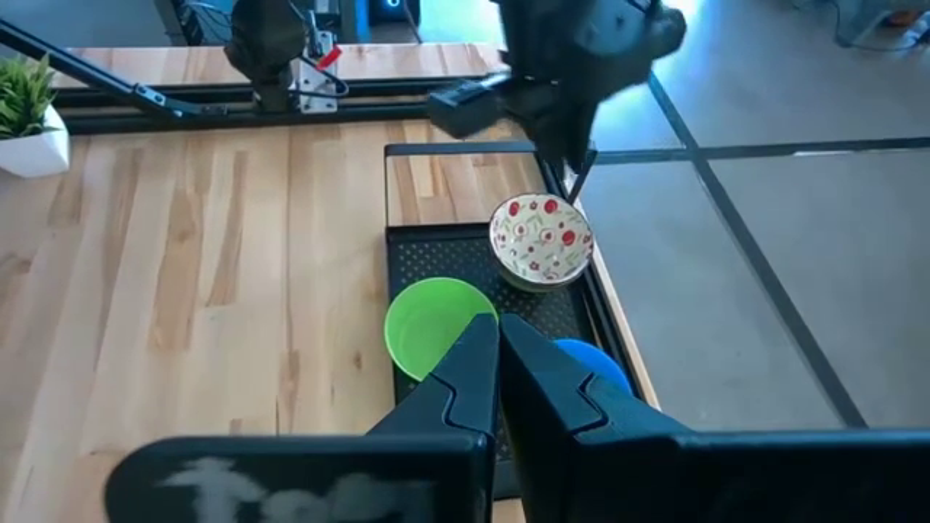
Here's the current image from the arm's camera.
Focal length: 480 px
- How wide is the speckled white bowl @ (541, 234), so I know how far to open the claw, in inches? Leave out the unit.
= 4.4
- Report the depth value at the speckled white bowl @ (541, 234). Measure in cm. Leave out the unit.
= 58.4
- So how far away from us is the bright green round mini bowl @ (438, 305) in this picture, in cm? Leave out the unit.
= 53.7
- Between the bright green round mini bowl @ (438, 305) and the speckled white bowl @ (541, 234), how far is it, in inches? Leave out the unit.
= 6.2
